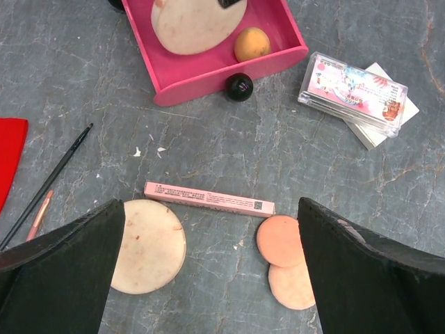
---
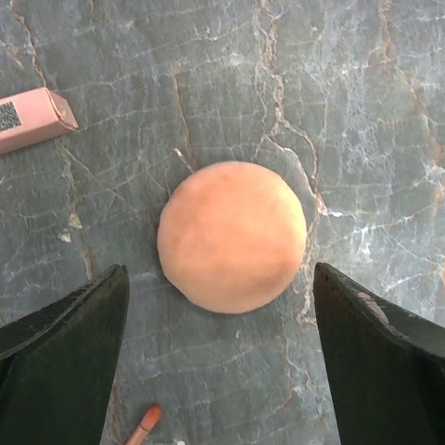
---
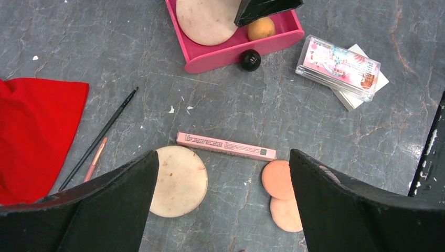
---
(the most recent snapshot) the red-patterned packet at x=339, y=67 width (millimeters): 63
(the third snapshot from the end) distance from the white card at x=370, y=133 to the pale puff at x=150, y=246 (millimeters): 267
